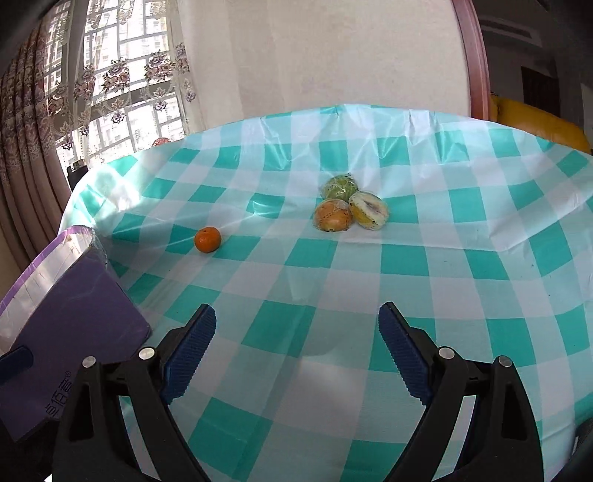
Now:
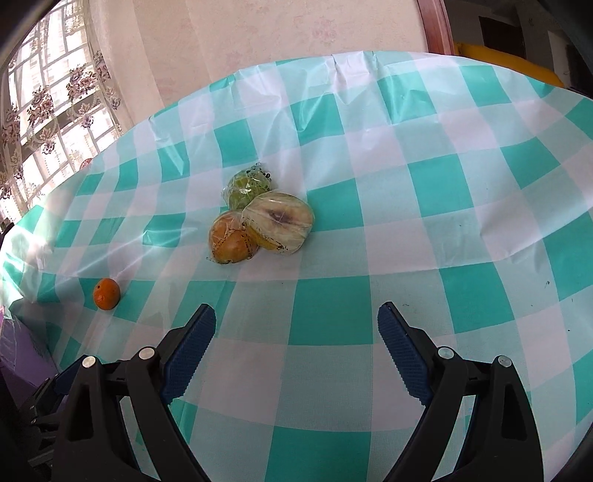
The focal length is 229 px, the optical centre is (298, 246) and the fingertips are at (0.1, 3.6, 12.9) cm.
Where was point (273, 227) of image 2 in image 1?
[369, 210]
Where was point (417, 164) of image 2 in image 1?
[453, 190]
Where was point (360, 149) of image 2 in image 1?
[419, 177]
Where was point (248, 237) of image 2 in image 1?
[349, 215]
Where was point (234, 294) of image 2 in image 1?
[338, 247]
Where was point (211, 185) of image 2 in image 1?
[309, 181]
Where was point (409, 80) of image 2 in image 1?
[455, 136]
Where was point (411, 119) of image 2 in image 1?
[453, 162]
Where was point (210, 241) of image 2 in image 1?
[318, 214]
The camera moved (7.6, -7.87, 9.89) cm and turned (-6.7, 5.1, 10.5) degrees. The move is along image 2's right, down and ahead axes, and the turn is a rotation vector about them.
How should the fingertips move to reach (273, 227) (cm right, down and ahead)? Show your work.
Same point in image 1: (369, 210)
Lens distortion: too large to triangulate
Estimated depth ≈ 19.1 cm
Right of the camera = (x − centre x) × depth / focal length = (273 − 298) × 19.1 / 229 = -2.1 cm
Down from the camera = (y − centre y) × depth / focal length = (227 − 246) × 19.1 / 229 = -1.6 cm
From the fingertips = (right, down, depth) − fingertips = (-2.1, -1.6, 19.1) − (0.1, 3.6, 12.9) = (-2.2, -5.2, 6.2) cm
If I closed now, would that point be between the fingertips? no
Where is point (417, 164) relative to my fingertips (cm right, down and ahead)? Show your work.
Same point in image 1: (453, 190)
Lens distortion: too large to triangulate
Estimated depth ≈ 19.2 cm
Right of the camera ≈ 11.6 cm
Down from the camera ≈ -8.0 cm
From the fingertips = (right, down, depth) − fingertips = (11.6, -8.0, 19.2) − (0.1, 3.6, 12.9) = (11.5, -11.6, 6.3) cm
If I closed now, would that point be between the fingertips? no
